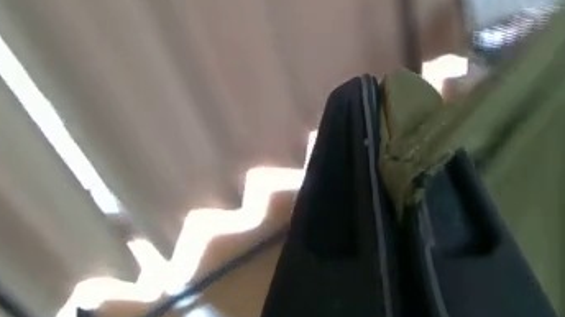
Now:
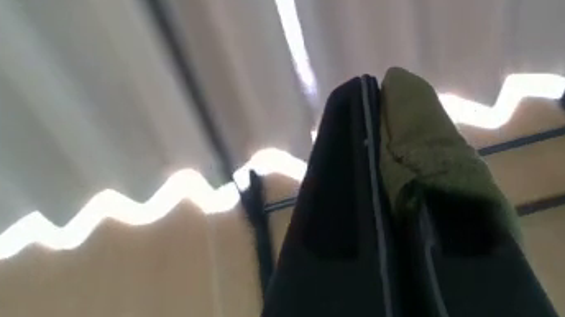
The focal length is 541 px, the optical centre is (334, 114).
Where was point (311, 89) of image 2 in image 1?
[114, 209]
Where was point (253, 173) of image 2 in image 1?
[80, 309]
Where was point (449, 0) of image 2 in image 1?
[229, 87]
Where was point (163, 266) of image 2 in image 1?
out of view
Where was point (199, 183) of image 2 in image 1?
out of view
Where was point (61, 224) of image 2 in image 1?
out of view
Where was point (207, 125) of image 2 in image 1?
out of view
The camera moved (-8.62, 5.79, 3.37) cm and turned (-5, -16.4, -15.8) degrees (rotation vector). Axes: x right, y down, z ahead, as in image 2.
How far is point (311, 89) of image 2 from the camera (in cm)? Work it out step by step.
Match in image 1: (114, 209)
Lens distortion: small
Without the rotation = (114, 209) rotated by (5, 16.4, 15.8) degrees = (269, 118)
Parallax in x = 269 - 311 = -42 px
Pixels from centre = 269 - 334 = -65 px
Depth = (focal length * move right - pixels from centre * move ahead) / parallax = (541 * (-8.62) - (-65) * 3.37) / (-42) = (-4663.42 - (-219.05)) / (-42) = -4444.37 / (-42) = 105.8 cm
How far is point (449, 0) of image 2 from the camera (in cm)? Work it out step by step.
Match in image 1: (229, 87)
Lens distortion: small
Without the rotation = (229, 87) rotated by (5, 16.4, 15.8) degrees = (401, 34)
Parallax in x = 401 - 449 = -48 px
Pixels from centre = 401 - 334 = 67 px
Depth = (focal length * move right - pixels from centre * move ahead) / parallax = (541 * (-8.62) - 67 * 3.37) / (-48) = (-4663.42 - 225.79) / (-48) = -4889.21 / (-48) = 101.9 cm
